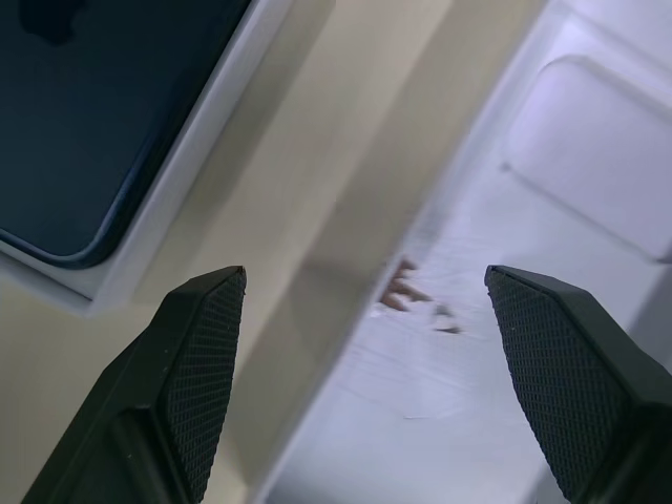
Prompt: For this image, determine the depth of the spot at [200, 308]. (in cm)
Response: 7.4 cm.

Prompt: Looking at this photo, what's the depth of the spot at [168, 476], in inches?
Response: 2.4 in.

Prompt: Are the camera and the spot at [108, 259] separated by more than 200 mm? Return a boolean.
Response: False

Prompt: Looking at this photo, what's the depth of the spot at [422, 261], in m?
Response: 0.125 m.

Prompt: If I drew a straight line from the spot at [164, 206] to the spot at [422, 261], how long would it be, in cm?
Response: 7.6 cm.

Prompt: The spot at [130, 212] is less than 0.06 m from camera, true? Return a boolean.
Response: False

